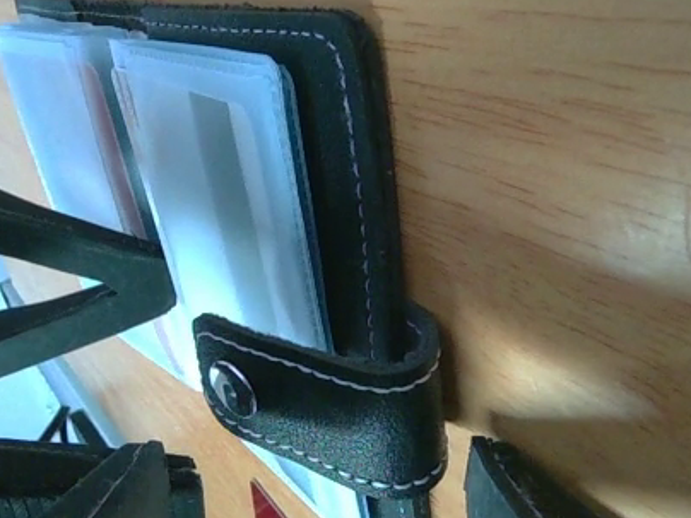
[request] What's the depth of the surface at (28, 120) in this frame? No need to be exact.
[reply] 18 centimetres
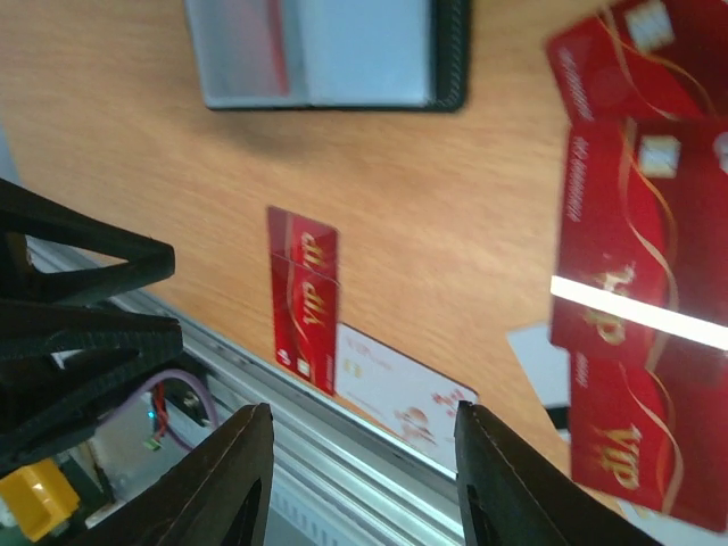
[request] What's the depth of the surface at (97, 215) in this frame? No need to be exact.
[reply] 41 centimetres
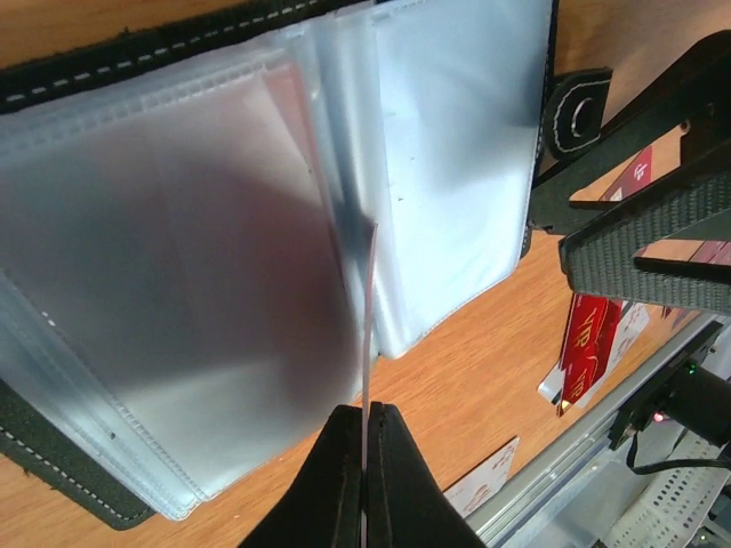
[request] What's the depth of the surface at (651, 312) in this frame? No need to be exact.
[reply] 33 centimetres
